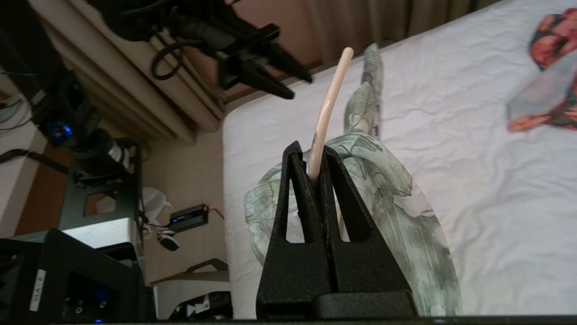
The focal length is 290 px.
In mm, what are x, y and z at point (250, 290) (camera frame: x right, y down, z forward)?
(-97, 314, 717)

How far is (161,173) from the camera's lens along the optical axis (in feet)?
6.103

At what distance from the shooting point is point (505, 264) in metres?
0.568

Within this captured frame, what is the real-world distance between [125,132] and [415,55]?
66.93 inches

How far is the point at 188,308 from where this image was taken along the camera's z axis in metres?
1.127

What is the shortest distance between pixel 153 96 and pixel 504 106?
156.3 cm

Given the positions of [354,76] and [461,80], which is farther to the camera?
[354,76]

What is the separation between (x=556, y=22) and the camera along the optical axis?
73.4 cm

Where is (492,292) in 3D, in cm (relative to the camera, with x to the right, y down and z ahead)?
(39.1, 24.6, 55.2)

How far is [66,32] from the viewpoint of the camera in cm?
122.4

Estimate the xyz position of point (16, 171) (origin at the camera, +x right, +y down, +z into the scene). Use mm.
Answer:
(-964, 26, 1015)

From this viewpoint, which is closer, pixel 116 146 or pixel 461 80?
pixel 116 146

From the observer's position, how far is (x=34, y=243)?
30.9 centimetres

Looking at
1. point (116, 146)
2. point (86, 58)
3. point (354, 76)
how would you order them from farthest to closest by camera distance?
point (86, 58), point (354, 76), point (116, 146)

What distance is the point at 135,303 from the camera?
1.681ft

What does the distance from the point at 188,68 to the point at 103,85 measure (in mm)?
442

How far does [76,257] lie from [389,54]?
93.6cm

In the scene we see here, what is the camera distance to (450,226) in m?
0.637

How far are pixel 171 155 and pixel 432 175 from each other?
1.669 m

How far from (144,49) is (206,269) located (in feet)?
3.430

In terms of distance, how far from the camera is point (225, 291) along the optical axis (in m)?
1.094

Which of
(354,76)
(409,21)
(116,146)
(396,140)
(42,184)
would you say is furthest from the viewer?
(409,21)

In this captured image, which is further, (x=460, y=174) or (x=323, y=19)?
(x=323, y=19)
